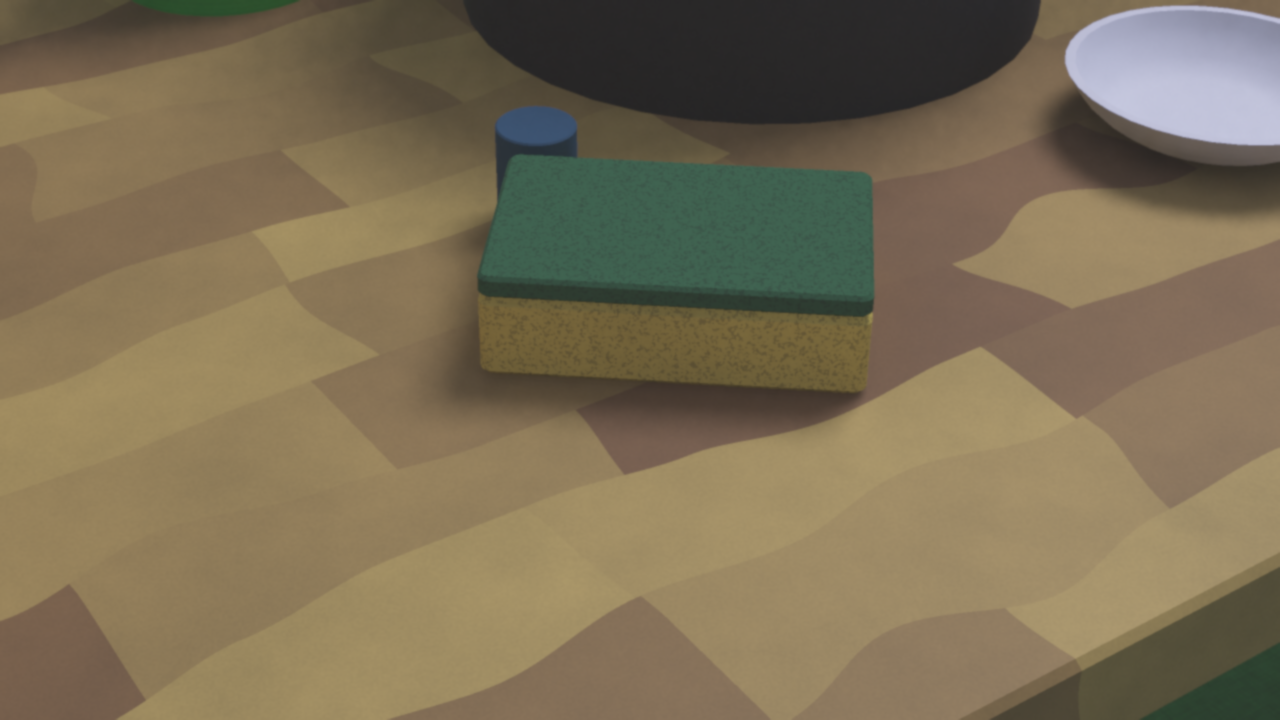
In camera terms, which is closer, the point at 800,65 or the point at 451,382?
the point at 451,382

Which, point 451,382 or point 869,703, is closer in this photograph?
point 869,703

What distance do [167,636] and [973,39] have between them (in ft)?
1.060

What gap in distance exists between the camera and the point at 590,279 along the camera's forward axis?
19.50 inches

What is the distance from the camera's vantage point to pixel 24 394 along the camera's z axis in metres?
0.504

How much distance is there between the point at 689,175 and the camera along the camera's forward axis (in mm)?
537

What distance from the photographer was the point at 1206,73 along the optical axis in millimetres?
642

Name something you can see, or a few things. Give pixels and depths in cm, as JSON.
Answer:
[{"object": "sponge", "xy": [679, 274], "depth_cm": 49.8}]

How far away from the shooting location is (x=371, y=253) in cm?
55.9

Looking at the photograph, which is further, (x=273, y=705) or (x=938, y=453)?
(x=938, y=453)

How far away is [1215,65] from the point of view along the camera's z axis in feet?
2.111

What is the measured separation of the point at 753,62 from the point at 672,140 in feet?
0.108

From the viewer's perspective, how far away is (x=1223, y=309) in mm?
541

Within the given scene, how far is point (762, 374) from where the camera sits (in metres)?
0.505

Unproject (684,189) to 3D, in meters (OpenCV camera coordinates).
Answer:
(0.011, -0.044, 0.531)

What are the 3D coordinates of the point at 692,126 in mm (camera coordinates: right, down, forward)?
(16, -70, 620)

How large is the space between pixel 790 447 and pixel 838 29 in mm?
167

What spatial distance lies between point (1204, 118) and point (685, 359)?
209 mm
